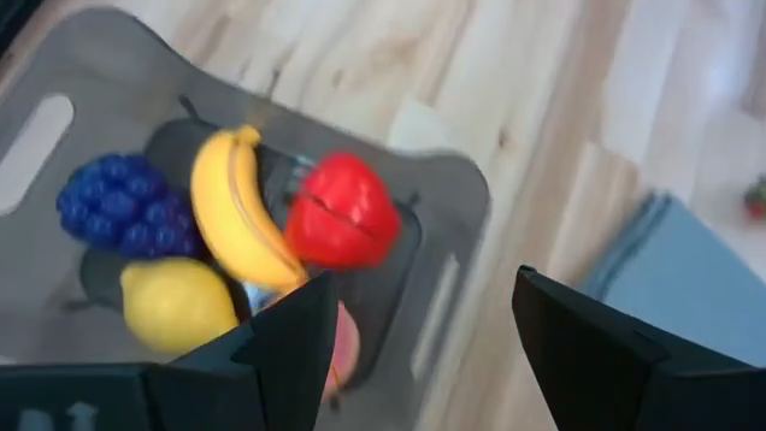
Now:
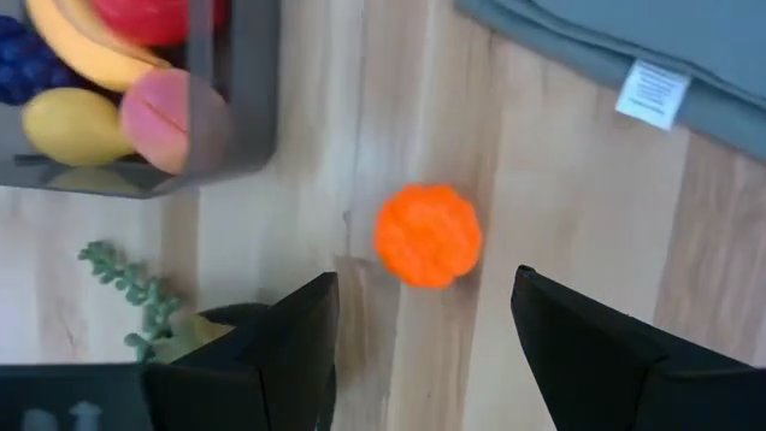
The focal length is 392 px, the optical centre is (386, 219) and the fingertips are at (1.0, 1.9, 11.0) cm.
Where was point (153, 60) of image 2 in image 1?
[300, 273]
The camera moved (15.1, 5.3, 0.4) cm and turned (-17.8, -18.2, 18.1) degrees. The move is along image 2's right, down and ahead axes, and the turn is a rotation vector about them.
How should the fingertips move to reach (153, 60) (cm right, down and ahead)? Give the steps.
Match in image 1: (300, 273)
Lens distortion: small
Without the rotation = (300, 273) rotated by (17.8, 18.2, -18.1) degrees = (426, 155)
Shift in x = 426 - 153 = 273 px
Pixels from centre = 426 - 386 = 40 px
Depth = (focal length * move right - pixels from centre * move ahead) / shift = (392 * 15.1 - 40 * 0.4) / 273 = (5919.2 - 16) / 273 = 5903.2 / 273 = 21.6 cm
Right of the camera ≈ -13.0 cm
Down from the camera ≈ -8.9 cm
Offset = (right, down, depth) - fingertips = (-13.0, -8.9, 21.6) - (1.0, 1.9, 11.0) = (-14.0, -10.8, 10.6) cm
Would the fingertips close on that exact spot? no
